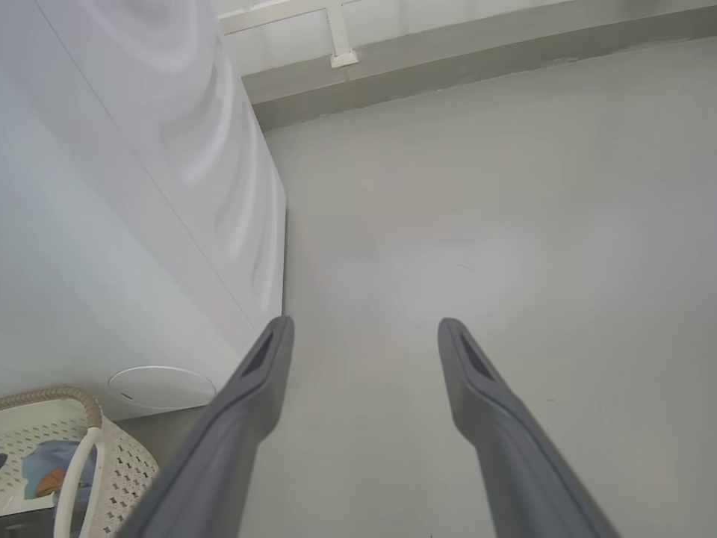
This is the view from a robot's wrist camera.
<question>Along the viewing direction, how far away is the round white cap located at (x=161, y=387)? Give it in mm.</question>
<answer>It's roughly 398 mm from the lens.</answer>
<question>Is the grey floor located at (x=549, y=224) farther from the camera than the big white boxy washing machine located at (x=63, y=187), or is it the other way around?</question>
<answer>That's the grey floor.</answer>
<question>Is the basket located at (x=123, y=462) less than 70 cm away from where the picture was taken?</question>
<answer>Yes</answer>
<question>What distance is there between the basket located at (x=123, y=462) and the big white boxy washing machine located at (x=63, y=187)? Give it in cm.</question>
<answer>Just about 27.2 cm.</answer>
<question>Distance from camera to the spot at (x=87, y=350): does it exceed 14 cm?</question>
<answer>Yes</answer>
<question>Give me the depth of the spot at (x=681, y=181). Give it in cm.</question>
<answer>Looks like 58.9 cm.</answer>
